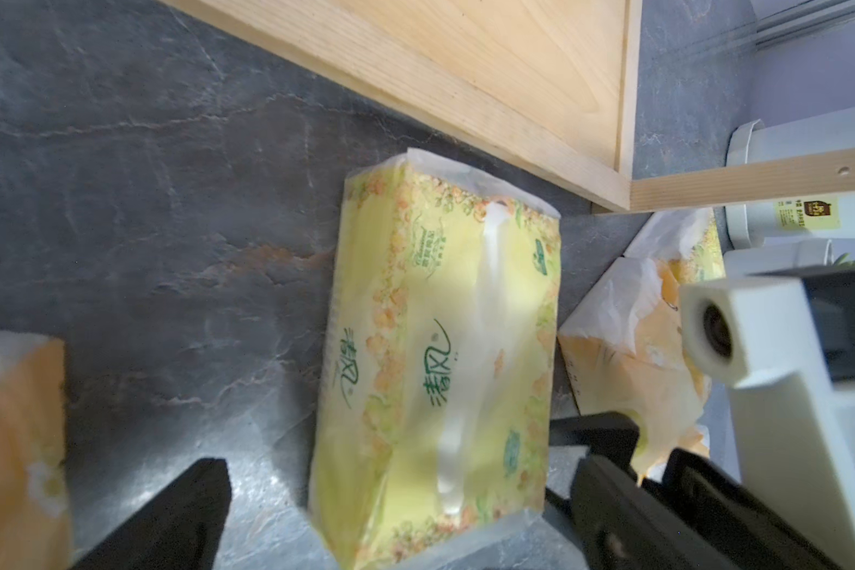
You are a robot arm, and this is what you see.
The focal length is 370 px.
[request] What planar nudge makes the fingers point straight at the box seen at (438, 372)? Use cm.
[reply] 1.5 centimetres right and 0.2 centimetres up should do it.
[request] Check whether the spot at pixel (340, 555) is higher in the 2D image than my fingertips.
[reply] No.
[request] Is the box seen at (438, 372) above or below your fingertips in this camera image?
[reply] In the camera image, the box seen at (438, 372) is above the fingertips.
